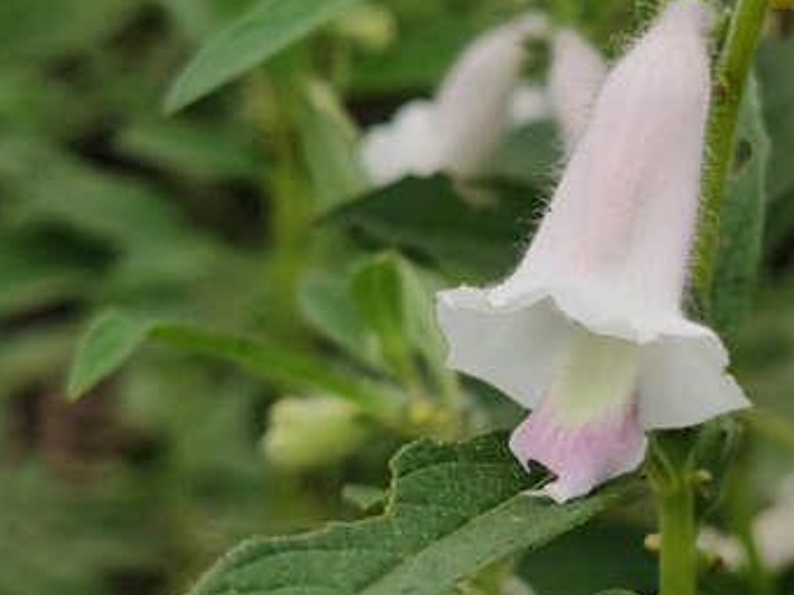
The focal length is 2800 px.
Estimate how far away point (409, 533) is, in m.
0.17
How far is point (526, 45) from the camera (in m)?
0.25
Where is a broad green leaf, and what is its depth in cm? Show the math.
Location: (209, 341)
Edges: (82, 339), (388, 400)
Size in the image = sqrt((388 - 82)**2 + (400 - 339)**2) = 312 px
Physical size ~ 2.2 cm
Depth = focal length * physical size / size in the image = 2800 * 2.2 / 312 = 19.7 cm
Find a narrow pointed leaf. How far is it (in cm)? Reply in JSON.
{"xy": [288, 19], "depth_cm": 21.4}
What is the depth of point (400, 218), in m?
0.23
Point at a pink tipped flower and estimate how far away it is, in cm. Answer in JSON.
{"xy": [610, 278], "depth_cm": 18.0}
